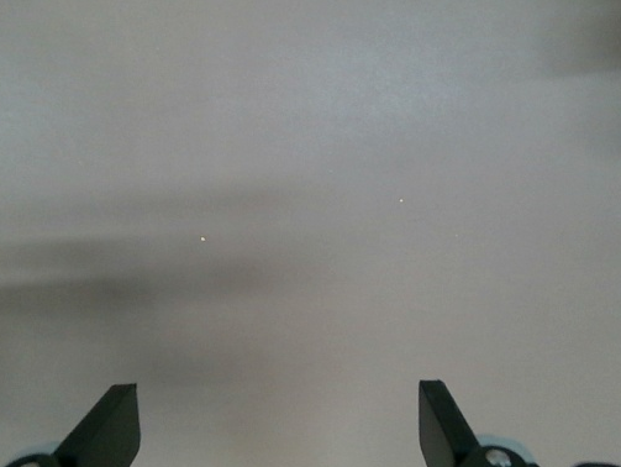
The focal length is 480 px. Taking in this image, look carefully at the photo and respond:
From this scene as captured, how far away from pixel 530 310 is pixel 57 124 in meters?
0.621

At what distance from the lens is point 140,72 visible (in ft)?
1.785

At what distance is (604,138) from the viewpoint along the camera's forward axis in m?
0.559

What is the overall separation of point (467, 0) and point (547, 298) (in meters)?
0.373

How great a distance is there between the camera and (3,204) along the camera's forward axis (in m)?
0.577

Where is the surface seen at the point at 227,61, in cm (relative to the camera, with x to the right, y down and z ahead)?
(-9.5, -19.8, 54.2)

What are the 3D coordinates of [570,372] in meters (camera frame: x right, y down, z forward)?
(0.339, 0.180, 0.623)

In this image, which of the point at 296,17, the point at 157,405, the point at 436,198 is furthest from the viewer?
the point at 157,405

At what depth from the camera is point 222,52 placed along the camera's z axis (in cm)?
54.0

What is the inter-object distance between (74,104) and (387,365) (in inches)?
19.61

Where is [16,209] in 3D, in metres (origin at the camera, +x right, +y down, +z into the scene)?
(-0.359, -0.030, 0.578)

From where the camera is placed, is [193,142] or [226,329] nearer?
[193,142]

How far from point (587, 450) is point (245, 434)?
46.0 centimetres

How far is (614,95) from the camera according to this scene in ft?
1.799

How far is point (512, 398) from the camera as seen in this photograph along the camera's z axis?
2.070ft

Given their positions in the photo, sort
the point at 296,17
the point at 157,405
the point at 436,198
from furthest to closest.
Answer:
the point at 157,405 → the point at 436,198 → the point at 296,17

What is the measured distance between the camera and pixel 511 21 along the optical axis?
532mm

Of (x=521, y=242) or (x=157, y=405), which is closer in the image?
(x=521, y=242)

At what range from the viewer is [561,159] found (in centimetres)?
56.5

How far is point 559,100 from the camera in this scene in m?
0.550

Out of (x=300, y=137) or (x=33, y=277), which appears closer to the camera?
(x=300, y=137)

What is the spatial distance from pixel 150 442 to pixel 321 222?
1.237ft

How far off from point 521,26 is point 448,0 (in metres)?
0.089
